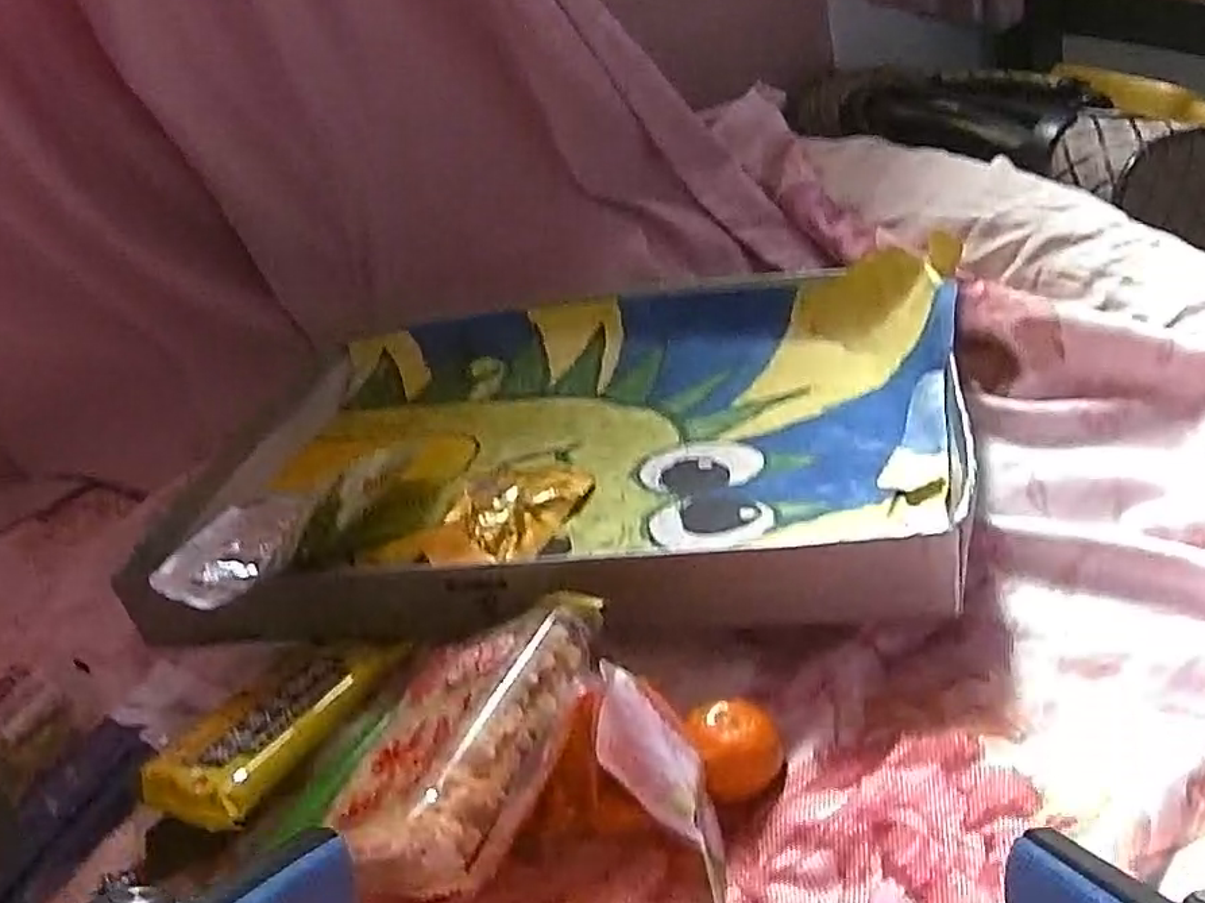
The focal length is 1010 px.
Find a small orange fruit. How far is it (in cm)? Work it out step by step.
Location: (732, 733)
Opposite edges: (721, 701), (756, 796)
Apparent size = √((756 − 721)² + (796 − 701)²) = 101 px
Physical size ≈ 3.1 cm
Depth = focal length × physical size ÷ apparent size = 1010 × 3.1 ÷ 101 = 31.0 cm
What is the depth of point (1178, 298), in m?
0.42
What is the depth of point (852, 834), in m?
0.29
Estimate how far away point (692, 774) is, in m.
0.27
